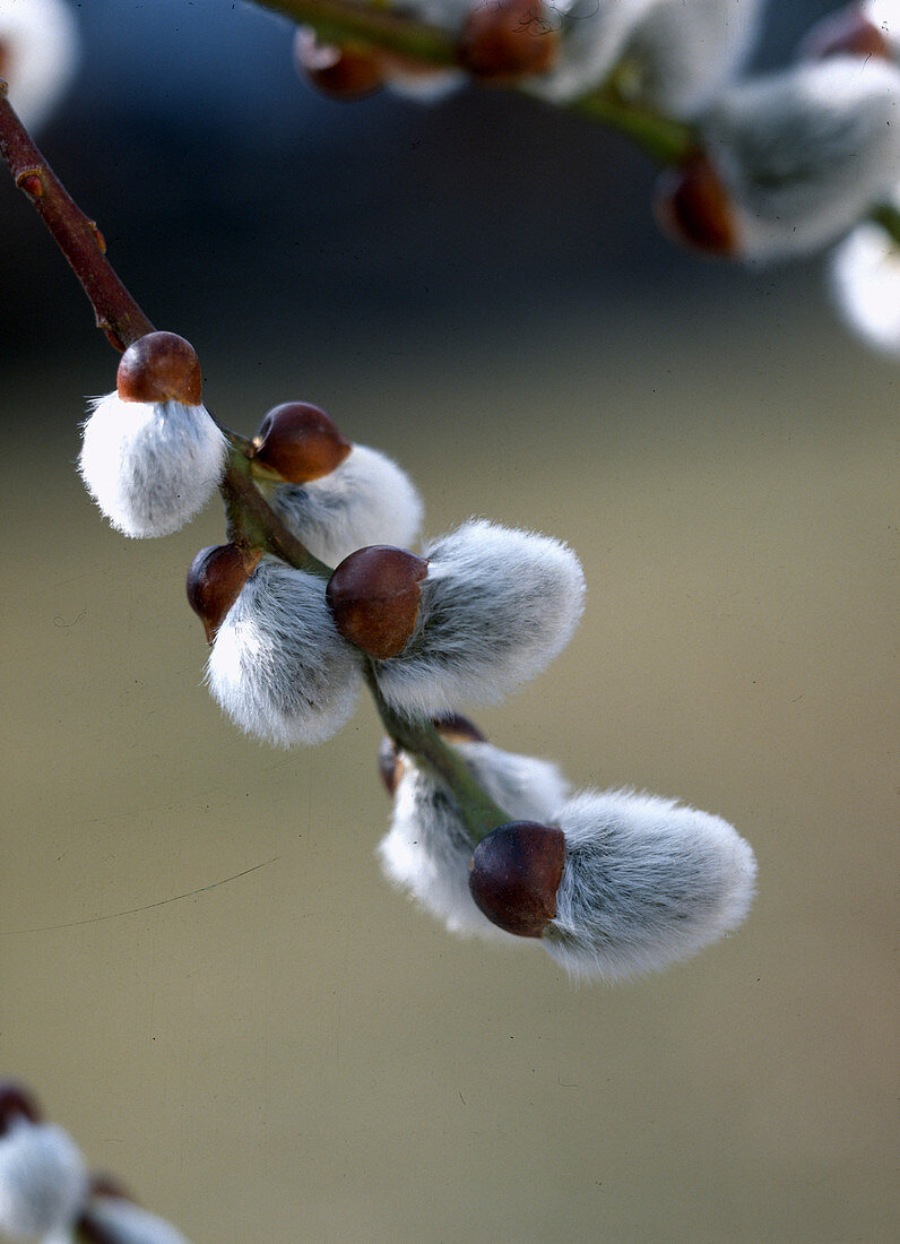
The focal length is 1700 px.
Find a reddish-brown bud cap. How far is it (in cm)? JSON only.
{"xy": [377, 598], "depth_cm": 10.4}
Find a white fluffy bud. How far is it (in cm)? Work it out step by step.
Pixel: (485, 620)
Endpoints: (398, 709), (560, 543)
Apparent size = sqrt((560 - 398)^2 + (709 - 543)^2) = 232 px
Actual size: about 1.5 cm
Depth = focal length * actual size / apparent size = 1700 * 1.5 / 232 = 11.0 cm
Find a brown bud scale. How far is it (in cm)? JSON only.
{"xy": [519, 875], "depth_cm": 10.4}
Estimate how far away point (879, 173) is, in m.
0.127
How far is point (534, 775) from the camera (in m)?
0.125
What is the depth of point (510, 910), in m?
0.105
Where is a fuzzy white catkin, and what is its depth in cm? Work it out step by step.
Pixel: (645, 882)
Endpoints: (542, 936), (746, 843)
Apparent size = sqrt((746 - 542)^2 + (936 - 843)^2) = 224 px
Actual size: about 1.4 cm
Depth = focal length * actual size / apparent size = 1700 * 1.4 / 224 = 10.6 cm
